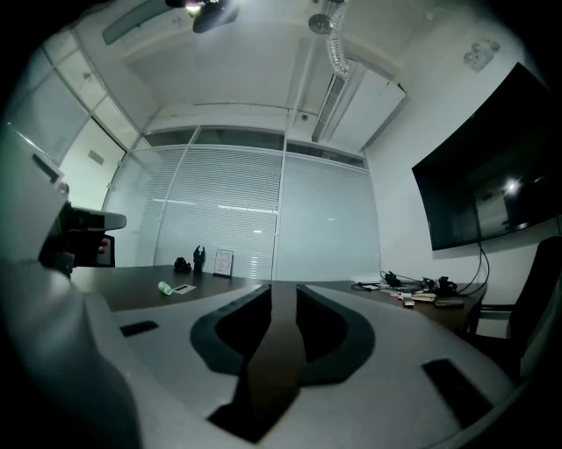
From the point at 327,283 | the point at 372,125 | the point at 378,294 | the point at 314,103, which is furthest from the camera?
the point at 314,103

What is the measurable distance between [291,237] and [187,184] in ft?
4.297

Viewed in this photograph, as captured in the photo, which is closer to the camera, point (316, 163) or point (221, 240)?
point (221, 240)

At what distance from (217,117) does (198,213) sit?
1523 mm

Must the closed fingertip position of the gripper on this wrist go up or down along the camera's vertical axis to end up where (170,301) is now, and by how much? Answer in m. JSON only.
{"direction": "down", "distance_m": 0.279}

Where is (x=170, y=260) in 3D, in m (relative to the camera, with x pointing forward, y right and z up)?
(1.077, -1.141, -0.402)

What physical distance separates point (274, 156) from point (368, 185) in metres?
1.336

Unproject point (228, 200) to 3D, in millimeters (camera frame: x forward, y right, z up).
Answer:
(1329, -575, 212)

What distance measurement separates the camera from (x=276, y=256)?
125.7cm

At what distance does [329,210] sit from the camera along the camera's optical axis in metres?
1.456

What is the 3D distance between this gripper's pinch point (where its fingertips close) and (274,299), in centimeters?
68.0

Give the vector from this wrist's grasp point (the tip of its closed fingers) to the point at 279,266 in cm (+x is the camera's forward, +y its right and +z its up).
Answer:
(113.5, -2.9, -39.0)

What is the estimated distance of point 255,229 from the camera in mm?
1301

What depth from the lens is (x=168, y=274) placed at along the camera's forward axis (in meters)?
0.723

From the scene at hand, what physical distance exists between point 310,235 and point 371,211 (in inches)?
36.44

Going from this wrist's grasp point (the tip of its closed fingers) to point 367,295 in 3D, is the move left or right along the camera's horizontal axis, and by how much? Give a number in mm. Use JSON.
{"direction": "right", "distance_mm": 565}

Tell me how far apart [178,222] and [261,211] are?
2.942ft

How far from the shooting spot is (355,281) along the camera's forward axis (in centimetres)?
110.8

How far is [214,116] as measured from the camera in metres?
1.589

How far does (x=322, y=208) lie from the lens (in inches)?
57.07

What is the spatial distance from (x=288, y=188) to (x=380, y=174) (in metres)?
1.269

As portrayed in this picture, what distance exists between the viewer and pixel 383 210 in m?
1.431

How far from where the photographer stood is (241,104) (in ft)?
5.653

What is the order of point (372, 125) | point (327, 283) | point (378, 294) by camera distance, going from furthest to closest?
point (372, 125), point (327, 283), point (378, 294)

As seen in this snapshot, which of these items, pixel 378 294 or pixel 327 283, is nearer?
pixel 378 294

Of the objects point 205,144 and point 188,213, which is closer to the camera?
point 188,213

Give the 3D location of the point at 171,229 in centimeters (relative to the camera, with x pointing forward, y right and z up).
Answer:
(115.3, -117.6, -9.4)
